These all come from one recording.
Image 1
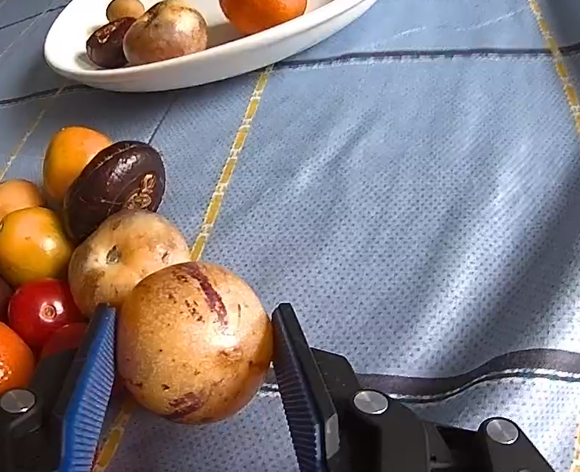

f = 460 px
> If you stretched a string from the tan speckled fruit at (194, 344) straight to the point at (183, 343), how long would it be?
around 0.1in
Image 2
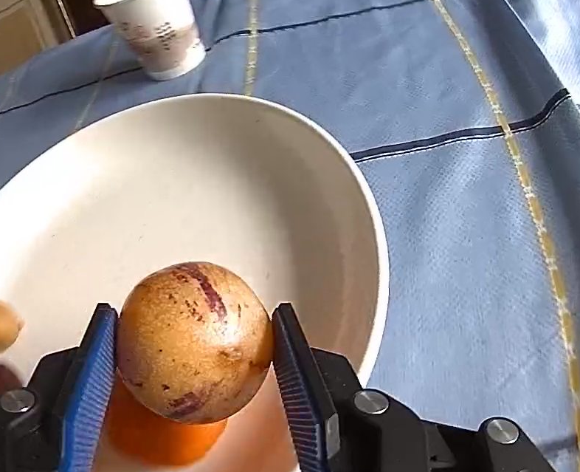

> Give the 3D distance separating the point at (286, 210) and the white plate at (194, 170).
around 2.7in
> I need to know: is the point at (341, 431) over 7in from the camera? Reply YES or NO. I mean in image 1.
NO
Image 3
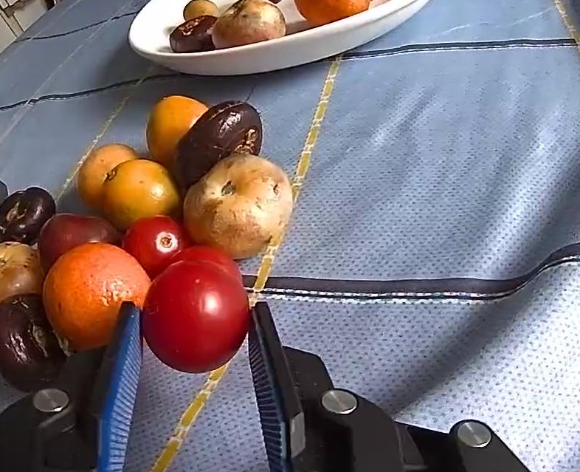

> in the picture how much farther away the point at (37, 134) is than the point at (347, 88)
around 3.4in
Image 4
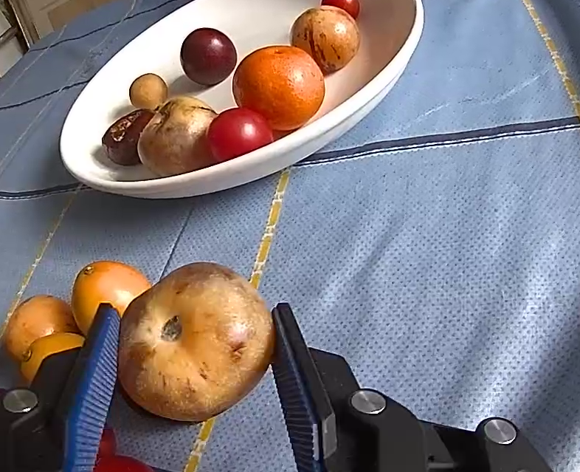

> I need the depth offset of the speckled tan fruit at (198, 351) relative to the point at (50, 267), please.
around -5.7in
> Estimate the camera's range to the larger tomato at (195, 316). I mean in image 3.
around 4.5in
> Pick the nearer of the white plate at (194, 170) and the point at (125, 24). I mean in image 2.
the white plate at (194, 170)
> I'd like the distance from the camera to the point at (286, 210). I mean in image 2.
around 8.8in
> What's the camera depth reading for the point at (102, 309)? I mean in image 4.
around 4.4in
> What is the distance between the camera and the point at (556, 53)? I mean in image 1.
around 7.6in
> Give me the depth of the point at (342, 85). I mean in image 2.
around 11.4in
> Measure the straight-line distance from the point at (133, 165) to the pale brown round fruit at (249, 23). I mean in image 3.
around 4.6in
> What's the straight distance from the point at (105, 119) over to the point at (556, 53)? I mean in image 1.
around 10.1in
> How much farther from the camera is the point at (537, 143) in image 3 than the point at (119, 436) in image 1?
1.9in
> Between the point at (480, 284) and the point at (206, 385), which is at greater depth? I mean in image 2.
the point at (480, 284)
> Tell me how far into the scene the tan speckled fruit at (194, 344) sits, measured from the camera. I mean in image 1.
around 4.1in
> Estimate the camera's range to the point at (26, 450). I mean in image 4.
around 2.4in
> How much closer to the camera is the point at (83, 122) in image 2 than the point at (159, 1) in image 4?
6.7in
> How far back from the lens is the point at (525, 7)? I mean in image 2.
around 10.6in
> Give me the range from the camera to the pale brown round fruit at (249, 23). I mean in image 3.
around 9.7in
